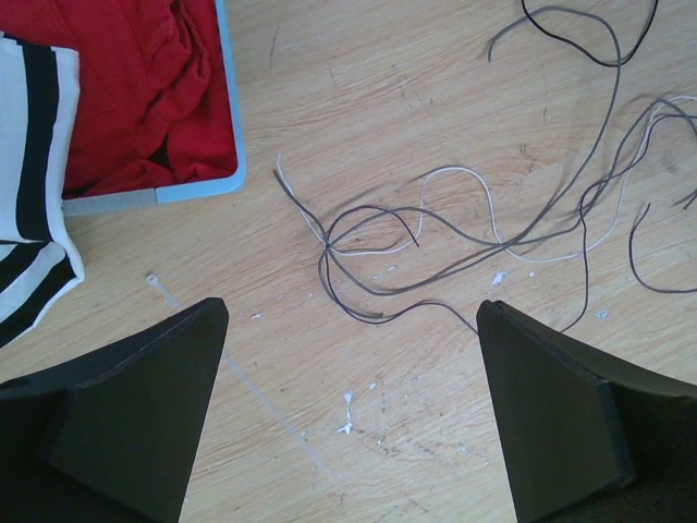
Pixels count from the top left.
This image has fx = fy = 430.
Query: Would you say the spot at (119, 135) is behind the spot at (590, 28), depth-wise, from the camera's view? Return a boolean.
Result: false
Query: What's the additional depth of the spot at (260, 75) compared with the spot at (99, 497)?
Result: Close to 31.4 centimeters.
Query: Estimate how far from the lens the red cloth at (132, 88) is.
Result: That's 33.9 centimeters.
Query: If I'm looking through this camera, how far away is the spot at (216, 271)?
Result: I'd say 38.5 centimeters.
